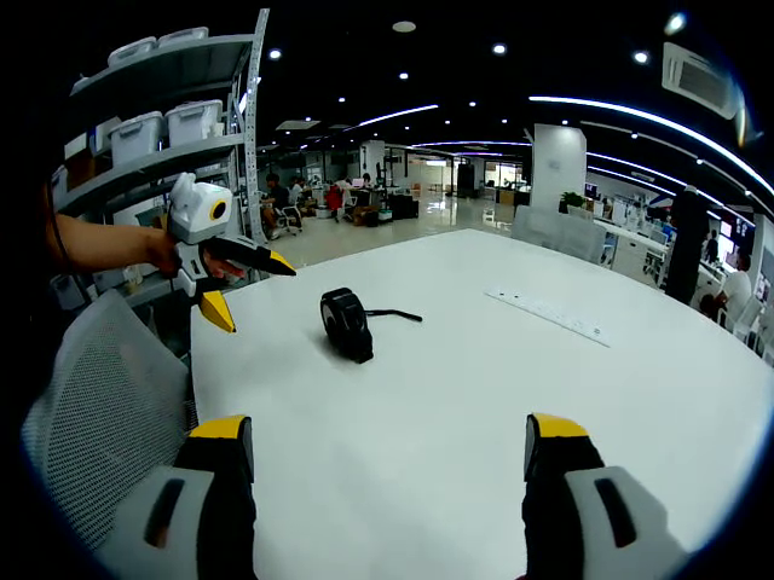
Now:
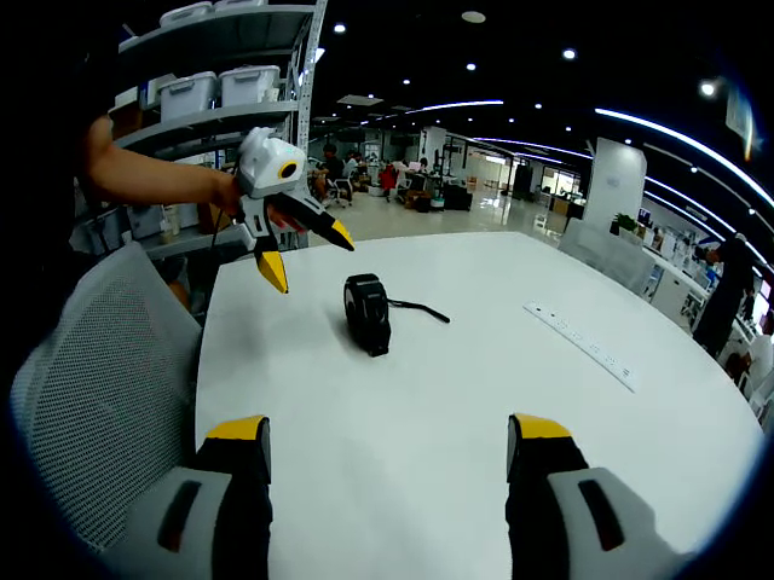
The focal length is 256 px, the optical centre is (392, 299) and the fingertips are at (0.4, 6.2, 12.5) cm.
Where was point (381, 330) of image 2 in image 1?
[362, 338]
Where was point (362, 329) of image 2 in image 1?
[343, 340]
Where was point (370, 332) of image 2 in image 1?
[352, 342]
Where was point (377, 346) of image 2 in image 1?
[361, 352]
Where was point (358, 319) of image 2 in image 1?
[339, 331]
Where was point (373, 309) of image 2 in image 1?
[353, 320]
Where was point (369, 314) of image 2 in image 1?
[350, 325]
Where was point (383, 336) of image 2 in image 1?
[366, 342]
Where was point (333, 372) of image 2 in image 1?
[320, 384]
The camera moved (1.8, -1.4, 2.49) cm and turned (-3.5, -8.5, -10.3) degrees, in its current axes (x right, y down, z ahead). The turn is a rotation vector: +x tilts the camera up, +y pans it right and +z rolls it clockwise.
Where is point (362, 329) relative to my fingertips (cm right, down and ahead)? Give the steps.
In image 1: (343, 340)
Lens distortion: too large to triangulate
Estimated depth ≈ 33.8 cm
Right of the camera = (x − centre x) × depth ÷ focal length = (362 − 392) × 33.8 ÷ 256 = -4.0 cm
Down from the camera = (y − centre y) × depth ÷ focal length = (329 − 299) × 33.8 ÷ 256 = 4.0 cm
From the fingertips = (right, down, depth) − fingertips = (-4.0, 4.0, 33.8) − (0.4, 6.2, 12.5) = (-4.4, -2.2, 21.3) cm
Between the fingers? no
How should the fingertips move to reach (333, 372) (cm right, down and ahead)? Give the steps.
In image 1: (320, 384)
Lens distortion: too large to triangulate
Estimated depth ≈ 30.5 cm
Right of the camera ≈ -7.4 cm
Down from the camera ≈ 9.2 cm
From the fingertips = (right, down, depth) − fingertips = (-7.4, 9.2, 30.5) − (0.4, 6.2, 12.5) = (-7.8, 3.0, 18.0) cm
Between the fingers? no
